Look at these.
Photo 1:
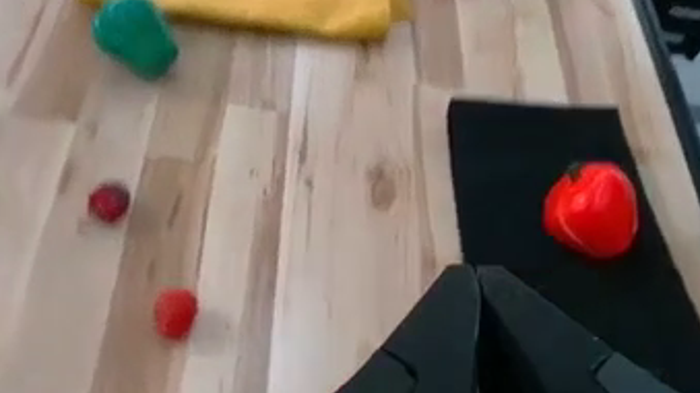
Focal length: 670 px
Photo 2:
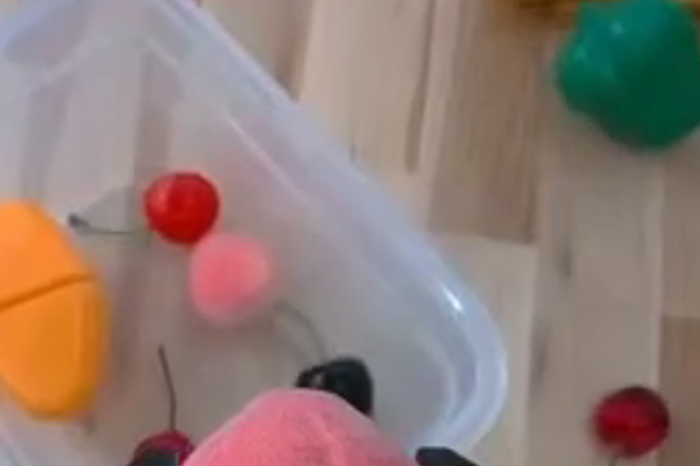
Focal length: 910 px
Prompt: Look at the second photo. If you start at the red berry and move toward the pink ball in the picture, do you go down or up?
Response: Down.

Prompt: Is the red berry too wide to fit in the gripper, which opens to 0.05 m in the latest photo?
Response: No.

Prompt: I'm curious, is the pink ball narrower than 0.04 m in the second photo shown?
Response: Yes.

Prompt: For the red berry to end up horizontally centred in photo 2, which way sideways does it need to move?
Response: Right.

